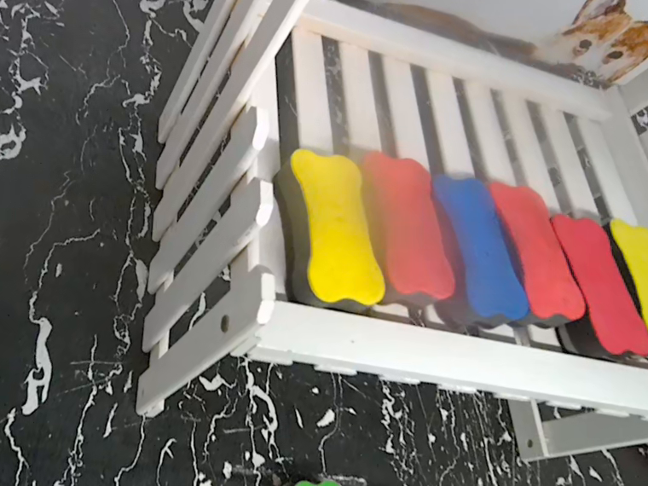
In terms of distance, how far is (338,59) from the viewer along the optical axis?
0.34m

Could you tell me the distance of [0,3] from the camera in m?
0.39

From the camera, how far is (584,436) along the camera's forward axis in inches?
16.97

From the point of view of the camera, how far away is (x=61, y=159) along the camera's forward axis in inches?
14.37

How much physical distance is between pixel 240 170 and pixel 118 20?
26.6 cm

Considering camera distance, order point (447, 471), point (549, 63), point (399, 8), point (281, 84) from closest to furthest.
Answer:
point (281, 84), point (447, 471), point (399, 8), point (549, 63)

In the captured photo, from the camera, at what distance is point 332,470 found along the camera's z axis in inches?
15.10

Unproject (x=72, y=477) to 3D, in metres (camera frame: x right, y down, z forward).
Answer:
(-0.137, 0.120, 0.297)

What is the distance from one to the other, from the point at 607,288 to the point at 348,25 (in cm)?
19.0

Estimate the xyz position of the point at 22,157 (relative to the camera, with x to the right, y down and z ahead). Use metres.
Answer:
(-0.204, -0.054, 0.350)

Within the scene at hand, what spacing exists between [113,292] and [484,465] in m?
0.28

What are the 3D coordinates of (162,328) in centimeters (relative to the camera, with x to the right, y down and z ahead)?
(-9.5, 4.6, 32.5)

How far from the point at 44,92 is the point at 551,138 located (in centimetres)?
34.7

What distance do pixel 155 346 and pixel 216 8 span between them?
0.632ft

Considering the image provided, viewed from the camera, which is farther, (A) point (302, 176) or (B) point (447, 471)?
(B) point (447, 471)

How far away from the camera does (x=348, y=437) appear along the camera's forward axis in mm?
398

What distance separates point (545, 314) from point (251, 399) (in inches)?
6.86

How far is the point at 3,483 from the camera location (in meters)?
0.28

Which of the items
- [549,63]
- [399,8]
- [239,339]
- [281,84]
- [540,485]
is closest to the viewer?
[239,339]

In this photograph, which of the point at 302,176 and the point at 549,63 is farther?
the point at 549,63

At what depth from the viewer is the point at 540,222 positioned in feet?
1.08

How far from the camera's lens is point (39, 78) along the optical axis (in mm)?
381
